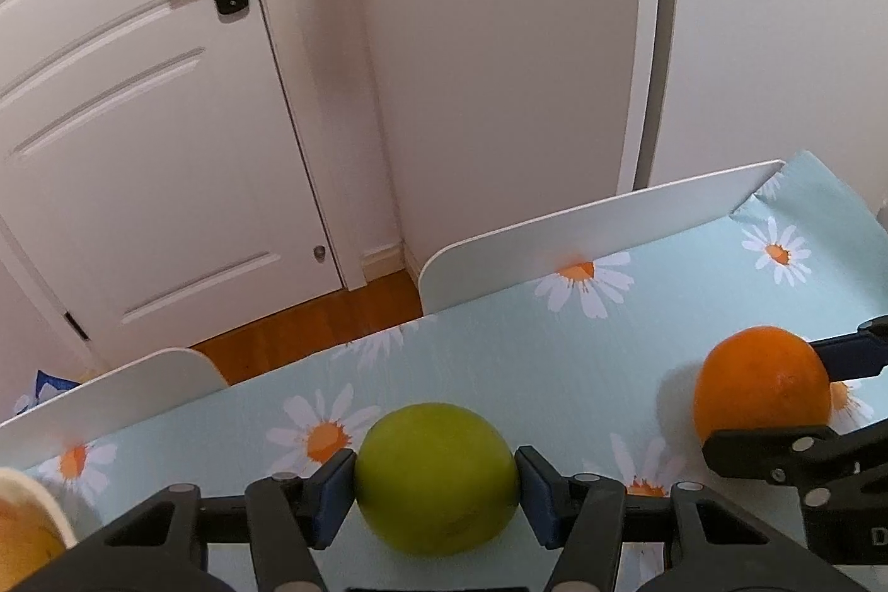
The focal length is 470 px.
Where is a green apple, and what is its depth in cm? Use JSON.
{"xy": [436, 475], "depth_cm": 12.1}
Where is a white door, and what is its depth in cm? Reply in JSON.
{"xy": [127, 135], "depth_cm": 76.3}
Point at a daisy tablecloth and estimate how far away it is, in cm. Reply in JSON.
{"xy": [569, 369], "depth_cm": 20.5}
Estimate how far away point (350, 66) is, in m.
0.869
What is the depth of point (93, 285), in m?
0.966
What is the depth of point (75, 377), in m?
1.038
